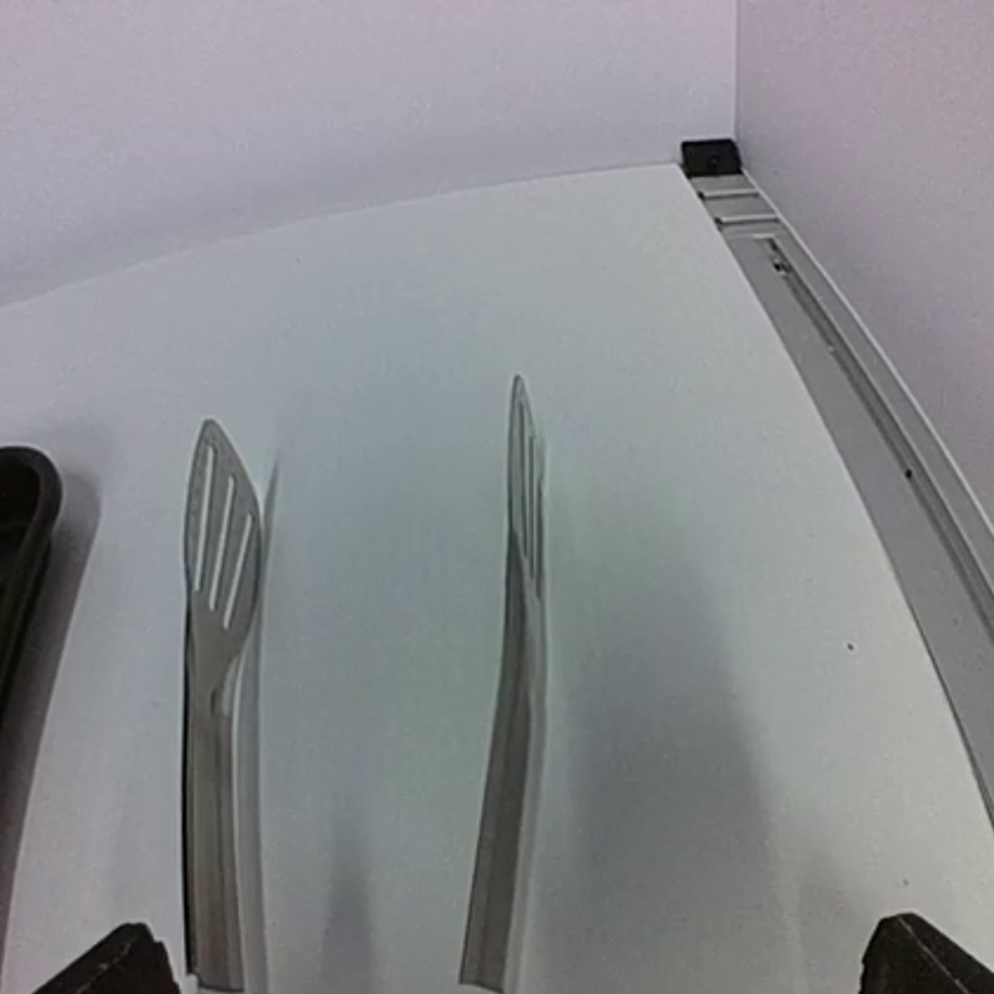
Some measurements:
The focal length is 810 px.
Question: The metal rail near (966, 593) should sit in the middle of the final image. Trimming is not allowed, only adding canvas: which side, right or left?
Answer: right

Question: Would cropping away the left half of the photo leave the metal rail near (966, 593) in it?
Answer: yes

